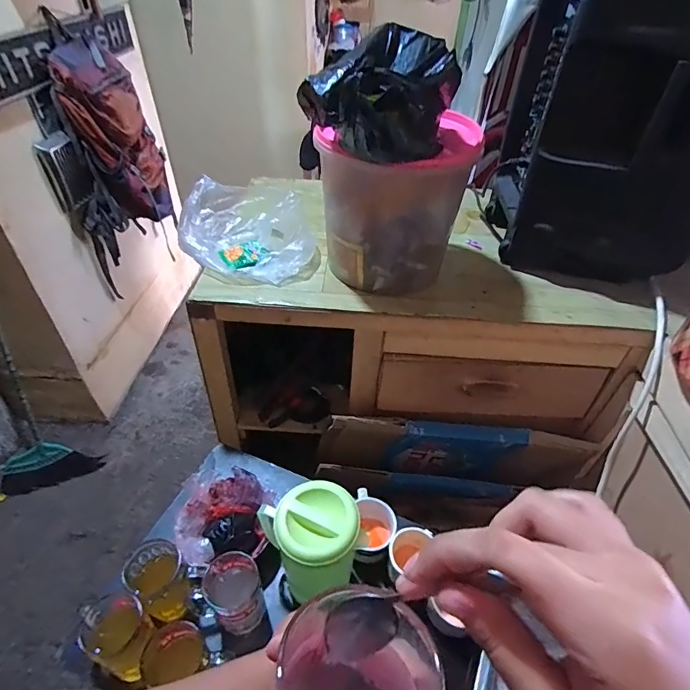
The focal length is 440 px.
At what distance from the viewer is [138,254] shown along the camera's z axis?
190.6cm

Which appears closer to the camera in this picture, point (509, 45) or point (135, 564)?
point (135, 564)

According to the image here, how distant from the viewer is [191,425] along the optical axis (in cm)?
186.9

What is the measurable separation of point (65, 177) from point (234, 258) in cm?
112.6

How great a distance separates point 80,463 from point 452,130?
5.763 ft

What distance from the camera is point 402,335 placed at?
76.5 centimetres

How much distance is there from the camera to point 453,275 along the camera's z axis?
83.0 cm

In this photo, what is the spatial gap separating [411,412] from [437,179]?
1.431 ft

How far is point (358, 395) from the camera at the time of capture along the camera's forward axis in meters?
0.866

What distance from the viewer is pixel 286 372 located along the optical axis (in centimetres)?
99.3

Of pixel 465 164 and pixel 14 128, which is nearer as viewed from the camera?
pixel 465 164

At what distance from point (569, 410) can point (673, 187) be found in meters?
0.427

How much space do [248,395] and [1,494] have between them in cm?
132.1

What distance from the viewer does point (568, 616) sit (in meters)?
0.137

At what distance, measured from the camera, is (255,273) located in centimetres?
78.2

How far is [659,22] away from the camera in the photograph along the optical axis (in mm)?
575

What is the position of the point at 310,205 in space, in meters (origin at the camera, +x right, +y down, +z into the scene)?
(-0.081, -0.332, 1.048)

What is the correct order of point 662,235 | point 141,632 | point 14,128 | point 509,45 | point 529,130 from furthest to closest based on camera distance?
point 14,128 → point 509,45 → point 529,130 → point 662,235 → point 141,632

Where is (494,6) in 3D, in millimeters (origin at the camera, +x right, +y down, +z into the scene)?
(420, -950, 1236)

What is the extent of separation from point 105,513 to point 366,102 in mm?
1678

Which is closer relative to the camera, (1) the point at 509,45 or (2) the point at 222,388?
(2) the point at 222,388

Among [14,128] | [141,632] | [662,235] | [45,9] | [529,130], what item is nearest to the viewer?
[141,632]

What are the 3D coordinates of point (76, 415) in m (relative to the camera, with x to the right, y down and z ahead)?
(-1.087, 0.287, 1.784)
